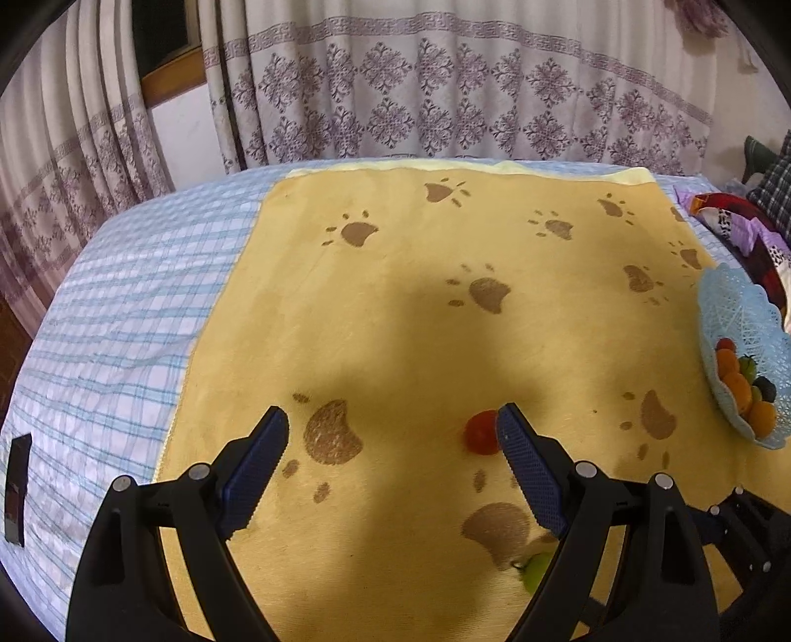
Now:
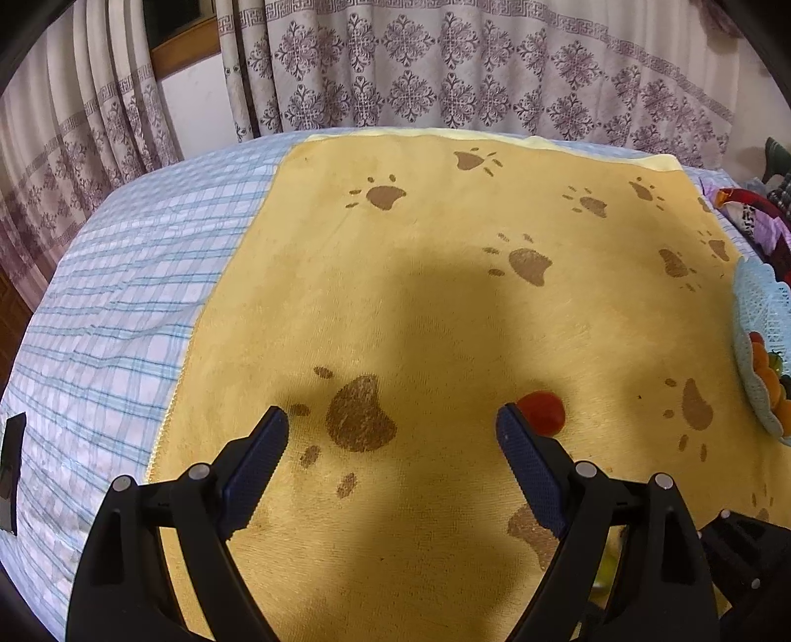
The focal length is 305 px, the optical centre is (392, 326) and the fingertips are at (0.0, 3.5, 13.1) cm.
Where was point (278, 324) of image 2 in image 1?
[262, 356]
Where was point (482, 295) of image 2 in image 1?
[441, 325]
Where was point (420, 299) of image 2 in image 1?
[386, 330]
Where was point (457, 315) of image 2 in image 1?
[418, 344]
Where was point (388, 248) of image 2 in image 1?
[359, 284]
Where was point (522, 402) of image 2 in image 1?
[474, 421]
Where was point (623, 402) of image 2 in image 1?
[577, 417]
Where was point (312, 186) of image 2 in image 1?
[292, 224]
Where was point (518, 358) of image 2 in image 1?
[475, 380]
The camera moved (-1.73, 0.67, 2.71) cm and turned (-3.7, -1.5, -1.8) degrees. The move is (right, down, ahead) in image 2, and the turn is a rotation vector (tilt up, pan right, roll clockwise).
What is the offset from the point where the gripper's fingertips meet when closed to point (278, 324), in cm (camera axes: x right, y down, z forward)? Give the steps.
In image 1: (262, 356)
Lens distortion: small
Corrected for the turn = (262, 356) rotated by (3.7, 1.5, 1.8) degrees = (271, 332)
Disparity in y = 332 - 324 = 8 px, too small to triangulate
Estimated depth ≈ 19.2 cm
Right of the camera ≈ -7.6 cm
Down from the camera ≈ -0.1 cm
Offset = (right, down, depth) - fingertips = (-7.6, -0.1, 19.2) - (0.0, 3.5, 13.1) = (-7.6, -3.6, 6.1) cm
Would closing now pinch that exact spot? no
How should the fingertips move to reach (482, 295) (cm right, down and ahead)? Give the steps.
In image 1: (441, 325)
Lens distortion: too large to triangulate
Estimated depth ≈ 20.3 cm
Right of the camera ≈ 6.2 cm
Down from the camera ≈ -2.1 cm
Offset = (right, down, depth) - fingertips = (6.2, -2.1, 20.3) - (0.0, 3.5, 13.1) = (6.2, -5.6, 7.2) cm
Would closing now pinch that exact spot? no
